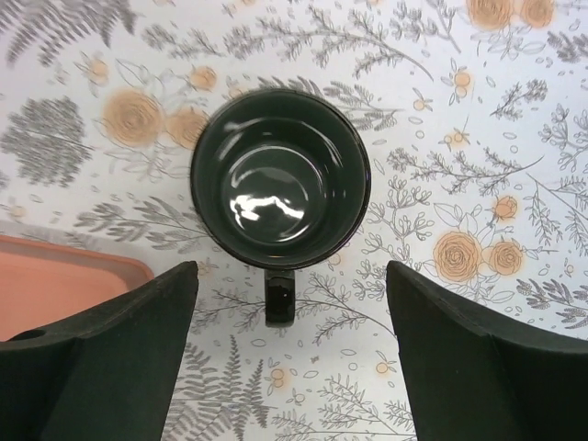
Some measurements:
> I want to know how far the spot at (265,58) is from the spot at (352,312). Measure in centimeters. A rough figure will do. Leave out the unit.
20
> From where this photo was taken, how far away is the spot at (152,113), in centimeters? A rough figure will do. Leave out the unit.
26
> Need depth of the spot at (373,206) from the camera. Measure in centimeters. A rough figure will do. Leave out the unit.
27
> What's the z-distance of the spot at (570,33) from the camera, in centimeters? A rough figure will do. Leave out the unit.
29
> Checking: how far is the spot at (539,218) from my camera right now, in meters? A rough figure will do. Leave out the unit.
0.29
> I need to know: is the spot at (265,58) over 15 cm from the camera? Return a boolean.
True
